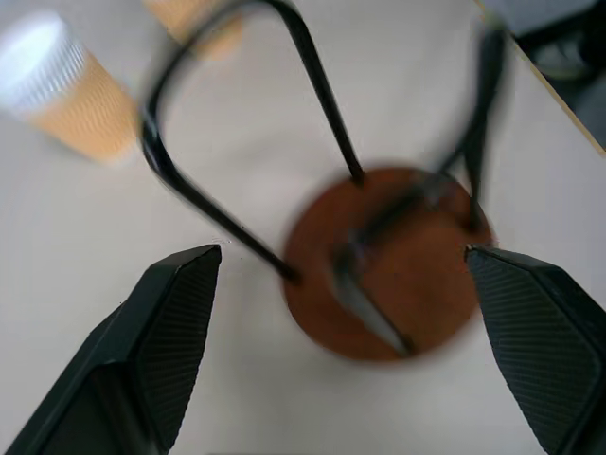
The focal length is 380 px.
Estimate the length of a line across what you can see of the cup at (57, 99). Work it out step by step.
Physical span ≈ 6.4 cm
Edge pixels: (31, 123), (99, 64)
Apparent span = √((99 − 31)² + (123 − 64)²) = 90 px
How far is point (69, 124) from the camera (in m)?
0.269
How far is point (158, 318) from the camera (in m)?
0.065
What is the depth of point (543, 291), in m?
0.070
